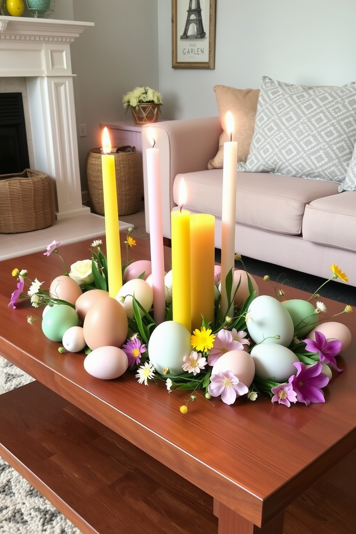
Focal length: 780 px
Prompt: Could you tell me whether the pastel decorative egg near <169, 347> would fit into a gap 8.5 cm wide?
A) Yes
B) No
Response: A) Yes

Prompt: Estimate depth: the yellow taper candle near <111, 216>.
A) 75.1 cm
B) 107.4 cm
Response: B) 107.4 cm

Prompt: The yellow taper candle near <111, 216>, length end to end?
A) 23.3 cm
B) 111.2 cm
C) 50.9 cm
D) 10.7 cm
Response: A) 23.3 cm

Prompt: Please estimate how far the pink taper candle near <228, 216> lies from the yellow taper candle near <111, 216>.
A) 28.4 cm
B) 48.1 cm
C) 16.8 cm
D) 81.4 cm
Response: C) 16.8 cm

